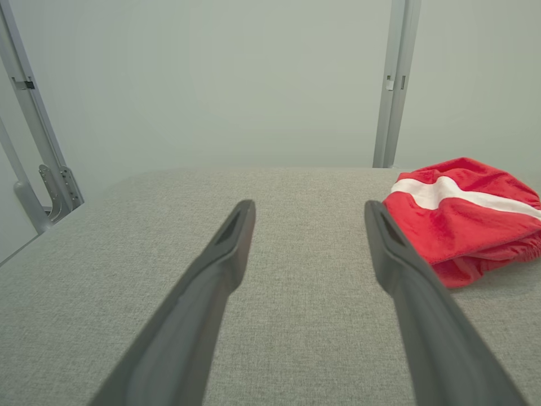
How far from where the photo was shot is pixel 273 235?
1.070 ft

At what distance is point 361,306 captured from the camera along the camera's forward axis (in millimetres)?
238

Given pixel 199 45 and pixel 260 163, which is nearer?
pixel 199 45

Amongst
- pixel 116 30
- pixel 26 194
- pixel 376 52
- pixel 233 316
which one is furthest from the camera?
pixel 26 194

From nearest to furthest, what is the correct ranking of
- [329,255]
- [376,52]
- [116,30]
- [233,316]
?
1. [233,316]
2. [329,255]
3. [376,52]
4. [116,30]

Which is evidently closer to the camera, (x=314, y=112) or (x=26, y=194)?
(x=314, y=112)

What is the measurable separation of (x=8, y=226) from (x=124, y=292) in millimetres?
789

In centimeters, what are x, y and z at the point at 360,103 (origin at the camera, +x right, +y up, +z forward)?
(24.8, 27.5, 72.7)

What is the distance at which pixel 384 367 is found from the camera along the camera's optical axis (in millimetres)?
197

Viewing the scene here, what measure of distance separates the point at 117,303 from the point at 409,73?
786 millimetres

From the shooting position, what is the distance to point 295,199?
1.296 ft

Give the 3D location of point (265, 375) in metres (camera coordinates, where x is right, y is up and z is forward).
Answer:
(-0.003, -0.126, 0.204)

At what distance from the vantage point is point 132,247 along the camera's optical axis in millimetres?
335

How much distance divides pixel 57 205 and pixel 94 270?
0.910 m

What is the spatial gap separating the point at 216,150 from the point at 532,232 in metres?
0.776

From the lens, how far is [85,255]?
0.334m

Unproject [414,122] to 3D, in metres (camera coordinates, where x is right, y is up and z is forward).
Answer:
(0.413, 0.231, 0.740)

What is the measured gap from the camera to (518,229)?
0.201 metres

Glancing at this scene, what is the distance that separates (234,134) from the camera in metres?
0.820

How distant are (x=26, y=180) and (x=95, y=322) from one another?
82.7 cm

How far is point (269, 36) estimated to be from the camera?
67.7 cm

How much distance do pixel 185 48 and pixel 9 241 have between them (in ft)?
2.364

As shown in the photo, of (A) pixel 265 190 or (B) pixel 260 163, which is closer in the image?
(A) pixel 265 190
